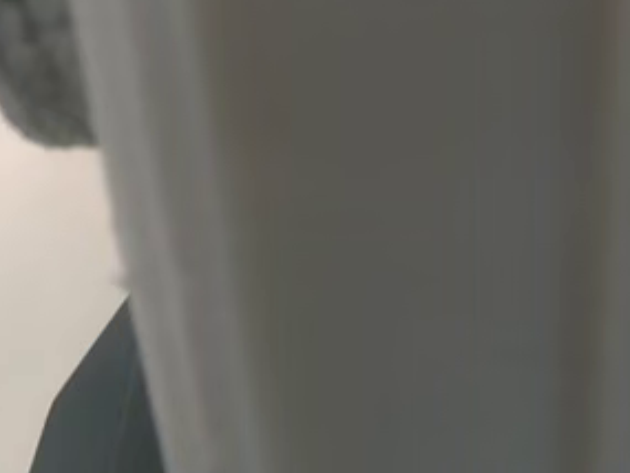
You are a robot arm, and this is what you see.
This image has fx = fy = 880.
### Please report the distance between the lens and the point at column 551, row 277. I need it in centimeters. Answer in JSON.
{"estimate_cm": 5.8}

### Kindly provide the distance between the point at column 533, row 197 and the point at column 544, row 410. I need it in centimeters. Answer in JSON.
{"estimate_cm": 1.5}

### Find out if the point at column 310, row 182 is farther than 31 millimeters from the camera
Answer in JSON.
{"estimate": true}

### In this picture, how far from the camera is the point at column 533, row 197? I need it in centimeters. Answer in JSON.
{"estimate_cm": 5.6}

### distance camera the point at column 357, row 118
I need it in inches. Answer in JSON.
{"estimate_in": 2.2}

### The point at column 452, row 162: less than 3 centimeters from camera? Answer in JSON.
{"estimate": false}

